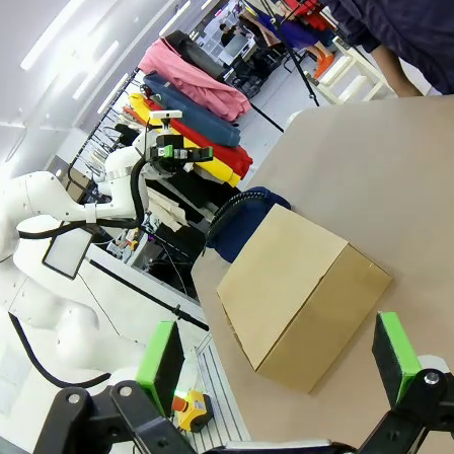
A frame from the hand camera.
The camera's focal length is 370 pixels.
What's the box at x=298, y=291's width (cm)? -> About 17.5 centimeters.
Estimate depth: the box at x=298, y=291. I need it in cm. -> 41.3 centimeters from the camera.
